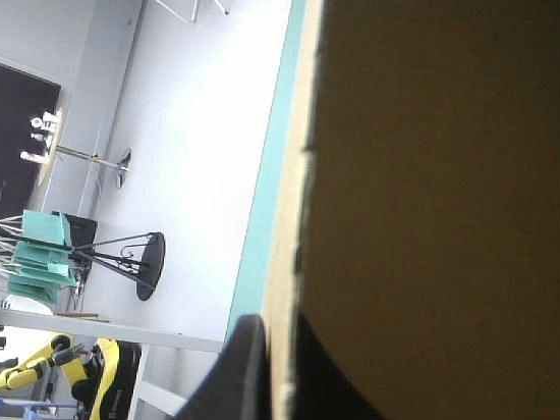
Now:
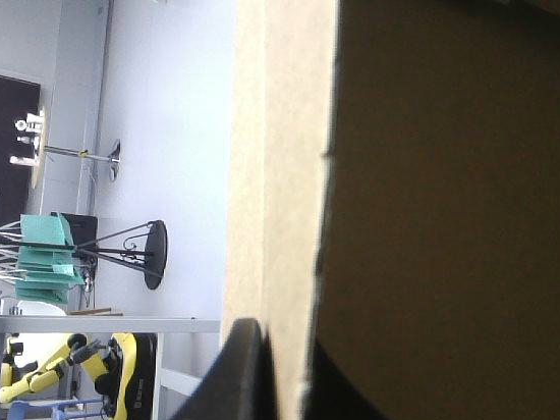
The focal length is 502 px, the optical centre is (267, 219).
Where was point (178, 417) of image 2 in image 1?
on the gripper
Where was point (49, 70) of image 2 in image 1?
[71, 73]
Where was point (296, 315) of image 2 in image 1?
on the gripper
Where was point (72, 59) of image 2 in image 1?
[96, 66]
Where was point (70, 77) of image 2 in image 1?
[91, 83]
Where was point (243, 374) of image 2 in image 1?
on the gripper
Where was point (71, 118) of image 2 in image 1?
[86, 122]
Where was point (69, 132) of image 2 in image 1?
[83, 135]
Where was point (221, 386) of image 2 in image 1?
on the gripper
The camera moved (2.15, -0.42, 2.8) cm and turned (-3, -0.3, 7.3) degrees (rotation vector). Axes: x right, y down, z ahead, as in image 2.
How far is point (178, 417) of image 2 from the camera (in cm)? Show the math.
Match in image 1: it moves with the camera, so can't triangulate
Depth: about 7.6 cm
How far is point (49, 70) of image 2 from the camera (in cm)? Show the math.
Match in image 1: (71, 73)
Lens distortion: small
With the camera's turn undone = (71, 73) rotated by (3, 0.3, -7.3) degrees = (52, 71)
Disparity in x = 52 - 49 = 3 px, too small to triangulate
Depth: about 409.8 cm
